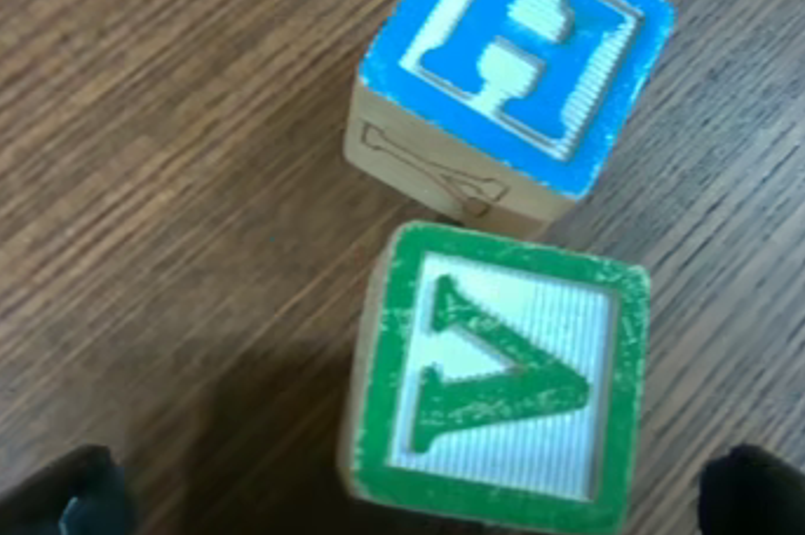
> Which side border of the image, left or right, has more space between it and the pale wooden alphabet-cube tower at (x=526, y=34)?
left
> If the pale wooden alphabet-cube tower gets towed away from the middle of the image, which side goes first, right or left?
right
